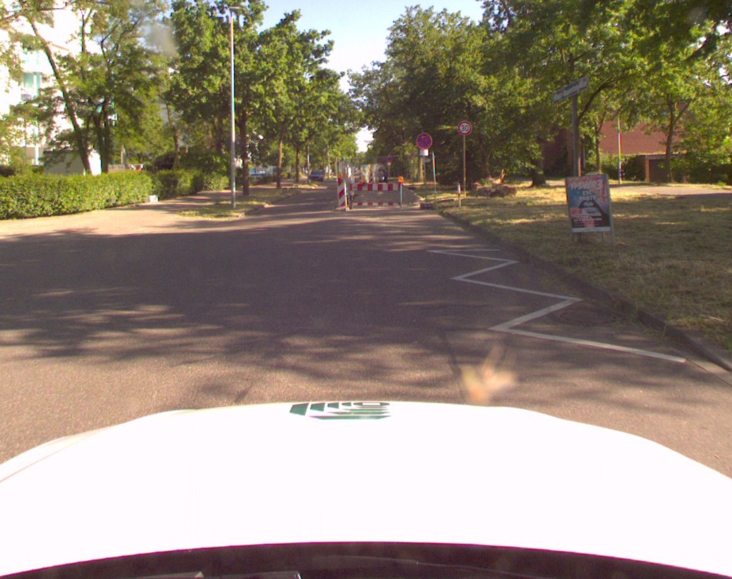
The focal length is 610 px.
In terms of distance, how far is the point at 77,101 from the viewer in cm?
3183

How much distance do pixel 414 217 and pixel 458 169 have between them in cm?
1770

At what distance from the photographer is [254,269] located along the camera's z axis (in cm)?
979

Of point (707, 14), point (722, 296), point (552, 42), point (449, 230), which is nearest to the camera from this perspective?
point (722, 296)

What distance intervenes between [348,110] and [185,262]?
155 feet

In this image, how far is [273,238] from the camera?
14459 mm

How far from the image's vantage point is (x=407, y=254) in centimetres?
1101

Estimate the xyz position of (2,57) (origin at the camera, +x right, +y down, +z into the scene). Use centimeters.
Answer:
(-1500, -927, 2305)

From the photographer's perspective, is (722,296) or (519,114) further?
(519,114)

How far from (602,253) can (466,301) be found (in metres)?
2.90

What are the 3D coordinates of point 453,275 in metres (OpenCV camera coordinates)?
(1.22, -0.23, 8.94)

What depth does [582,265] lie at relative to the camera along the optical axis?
28.4 feet

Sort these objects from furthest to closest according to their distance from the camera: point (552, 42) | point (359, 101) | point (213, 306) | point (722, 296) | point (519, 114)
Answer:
point (359, 101), point (519, 114), point (552, 42), point (213, 306), point (722, 296)

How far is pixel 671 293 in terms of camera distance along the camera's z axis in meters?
6.56

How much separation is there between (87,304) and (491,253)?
6.72 metres

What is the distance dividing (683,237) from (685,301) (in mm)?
4467

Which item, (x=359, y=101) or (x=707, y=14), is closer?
(x=707, y=14)

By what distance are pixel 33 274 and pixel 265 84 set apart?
2468cm

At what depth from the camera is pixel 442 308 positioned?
22.7 ft

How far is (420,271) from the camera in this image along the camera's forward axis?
9322 millimetres

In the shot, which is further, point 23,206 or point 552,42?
point 552,42

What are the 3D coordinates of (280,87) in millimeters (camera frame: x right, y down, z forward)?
(-4320, -9909, 29187)

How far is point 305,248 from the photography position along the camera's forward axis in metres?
12.1
